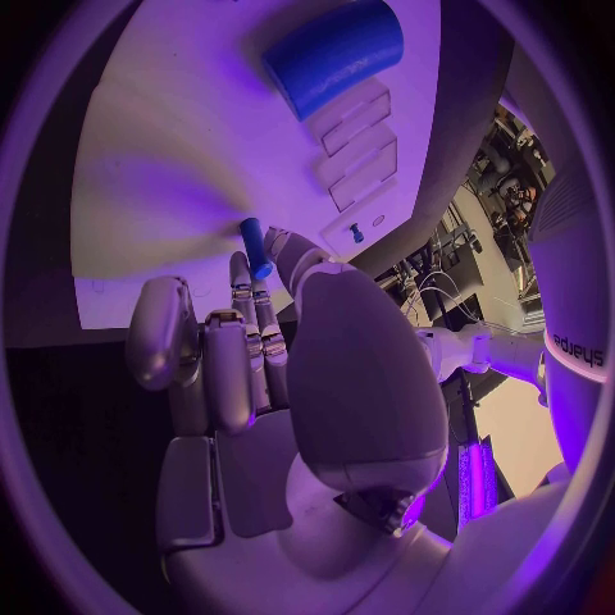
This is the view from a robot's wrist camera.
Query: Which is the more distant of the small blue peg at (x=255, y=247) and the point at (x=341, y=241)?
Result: the point at (x=341, y=241)
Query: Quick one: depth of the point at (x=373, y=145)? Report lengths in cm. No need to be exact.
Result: about 10 cm
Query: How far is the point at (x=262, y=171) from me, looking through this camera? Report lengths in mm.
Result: about 106 mm
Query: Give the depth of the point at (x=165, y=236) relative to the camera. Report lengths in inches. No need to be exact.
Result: about 4 in
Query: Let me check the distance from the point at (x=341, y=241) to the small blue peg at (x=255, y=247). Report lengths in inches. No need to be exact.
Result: about 6 in
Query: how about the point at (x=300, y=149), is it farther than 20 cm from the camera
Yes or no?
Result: no
